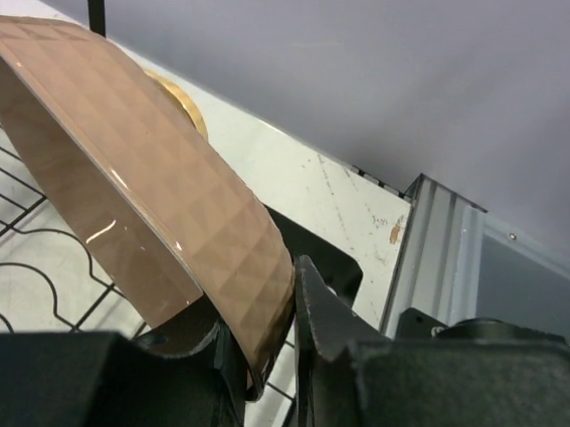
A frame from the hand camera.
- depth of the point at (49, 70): 8.6 cm.
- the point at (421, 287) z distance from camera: 39.8 cm.
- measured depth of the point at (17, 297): 27.9 cm.
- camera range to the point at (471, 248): 44.9 cm.
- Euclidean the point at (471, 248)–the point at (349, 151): 19.1 cm.
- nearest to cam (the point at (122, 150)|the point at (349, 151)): The point at (122, 150).
